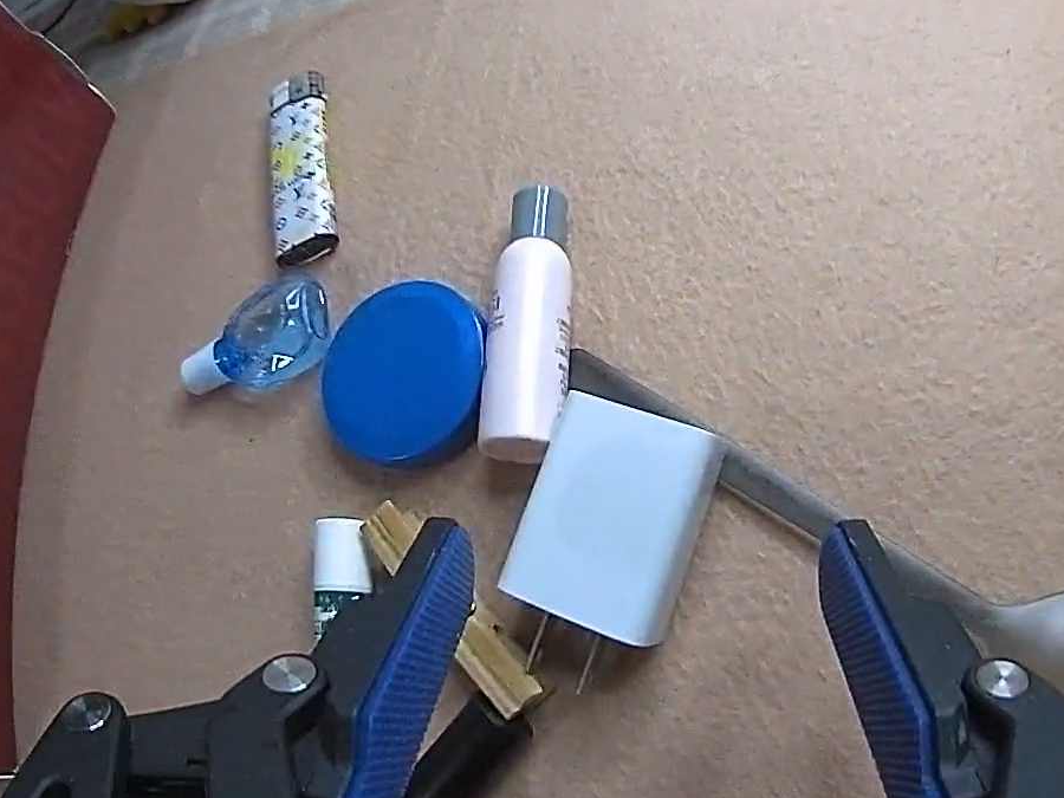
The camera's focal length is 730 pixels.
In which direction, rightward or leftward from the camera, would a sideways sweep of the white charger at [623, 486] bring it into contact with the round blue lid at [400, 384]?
leftward

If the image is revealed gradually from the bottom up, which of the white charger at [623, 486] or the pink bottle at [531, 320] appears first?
the white charger

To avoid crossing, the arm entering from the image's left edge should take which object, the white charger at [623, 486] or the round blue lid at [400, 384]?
the round blue lid

